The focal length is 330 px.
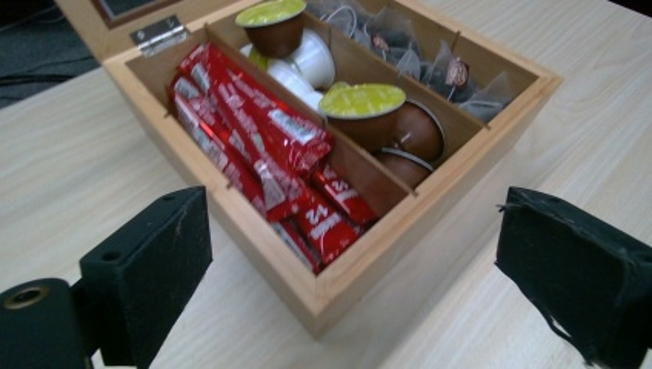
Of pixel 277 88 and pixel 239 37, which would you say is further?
pixel 239 37

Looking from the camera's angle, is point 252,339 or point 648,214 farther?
point 648,214

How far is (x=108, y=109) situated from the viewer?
0.312 meters

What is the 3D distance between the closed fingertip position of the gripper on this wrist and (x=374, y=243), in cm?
5.3

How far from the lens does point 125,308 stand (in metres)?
0.062

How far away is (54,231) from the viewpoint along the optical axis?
24.4cm

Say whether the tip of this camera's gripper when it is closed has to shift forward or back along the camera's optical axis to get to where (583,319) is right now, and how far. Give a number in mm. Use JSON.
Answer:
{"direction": "back", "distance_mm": 43}

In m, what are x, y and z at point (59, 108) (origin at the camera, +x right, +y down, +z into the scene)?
(-0.252, -0.072, 0.313)

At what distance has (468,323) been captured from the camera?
0.211m

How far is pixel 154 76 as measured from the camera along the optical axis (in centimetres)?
25.5

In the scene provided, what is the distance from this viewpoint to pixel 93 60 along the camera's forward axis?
1309 millimetres

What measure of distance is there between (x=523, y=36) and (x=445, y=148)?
0.250 meters

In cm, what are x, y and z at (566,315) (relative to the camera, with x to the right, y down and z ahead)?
(5.4, 3.0, 7.5)

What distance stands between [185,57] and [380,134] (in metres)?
0.170

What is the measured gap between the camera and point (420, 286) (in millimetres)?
223

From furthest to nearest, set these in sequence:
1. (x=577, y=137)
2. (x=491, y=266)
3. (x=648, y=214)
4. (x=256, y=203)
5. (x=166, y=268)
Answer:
(x=577, y=137) → (x=648, y=214) → (x=491, y=266) → (x=256, y=203) → (x=166, y=268)

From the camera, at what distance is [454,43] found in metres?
0.261

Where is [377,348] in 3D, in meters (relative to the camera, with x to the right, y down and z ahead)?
(0.031, 0.100, 0.203)

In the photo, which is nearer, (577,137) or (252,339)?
(252,339)

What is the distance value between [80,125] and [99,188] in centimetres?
8.0

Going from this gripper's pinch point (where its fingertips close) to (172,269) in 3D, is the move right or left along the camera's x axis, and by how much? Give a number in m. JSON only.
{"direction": "left", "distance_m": 0.045}

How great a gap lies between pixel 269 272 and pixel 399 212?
7.7 centimetres

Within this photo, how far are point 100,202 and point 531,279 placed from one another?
28.7 cm

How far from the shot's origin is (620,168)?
27.9 cm

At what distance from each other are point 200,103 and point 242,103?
1.23 inches

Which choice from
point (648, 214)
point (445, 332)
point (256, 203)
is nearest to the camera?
point (256, 203)

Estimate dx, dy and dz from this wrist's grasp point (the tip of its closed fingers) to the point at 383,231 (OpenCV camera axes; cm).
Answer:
(1.9, 1.5, 5.1)
